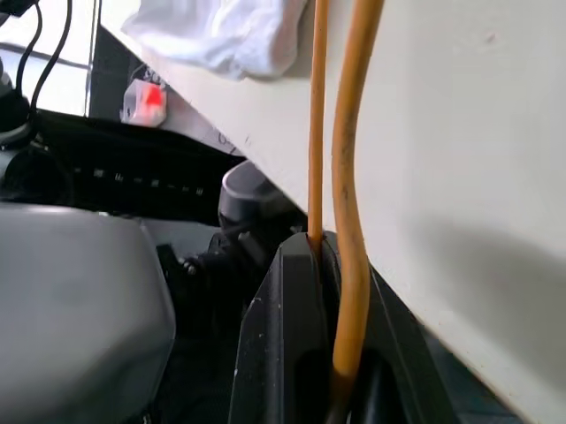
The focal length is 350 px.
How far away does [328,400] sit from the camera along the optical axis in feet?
0.191

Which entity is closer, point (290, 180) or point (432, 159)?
point (432, 159)

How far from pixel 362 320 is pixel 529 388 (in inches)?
2.98

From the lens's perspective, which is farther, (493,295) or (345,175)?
(493,295)

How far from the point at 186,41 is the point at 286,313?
0.260 meters

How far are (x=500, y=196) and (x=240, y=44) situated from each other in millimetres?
172

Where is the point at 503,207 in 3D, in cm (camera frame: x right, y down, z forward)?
(6.7, -0.1, 10.3)

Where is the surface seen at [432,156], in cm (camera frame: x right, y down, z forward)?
(5.3, -1.9, 12.1)

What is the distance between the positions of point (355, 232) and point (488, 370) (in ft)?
0.268

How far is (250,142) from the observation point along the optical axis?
0.222 metres

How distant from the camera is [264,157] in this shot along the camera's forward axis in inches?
8.35

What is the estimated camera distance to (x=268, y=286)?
71mm

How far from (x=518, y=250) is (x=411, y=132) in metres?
0.052

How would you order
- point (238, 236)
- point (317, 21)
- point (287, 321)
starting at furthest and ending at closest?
1. point (238, 236)
2. point (317, 21)
3. point (287, 321)

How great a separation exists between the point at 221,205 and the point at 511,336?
0.379 m

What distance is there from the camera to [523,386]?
9.9 centimetres

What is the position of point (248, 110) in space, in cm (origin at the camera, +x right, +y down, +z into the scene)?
(-1.9, -6.4, 22.2)

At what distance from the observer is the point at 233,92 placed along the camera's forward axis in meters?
0.237

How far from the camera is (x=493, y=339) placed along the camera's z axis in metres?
0.105

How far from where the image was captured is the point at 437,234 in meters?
0.120

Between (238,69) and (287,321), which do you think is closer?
(287,321)

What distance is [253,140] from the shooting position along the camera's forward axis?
0.220 metres

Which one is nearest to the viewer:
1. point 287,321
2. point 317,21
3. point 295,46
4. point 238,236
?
point 287,321
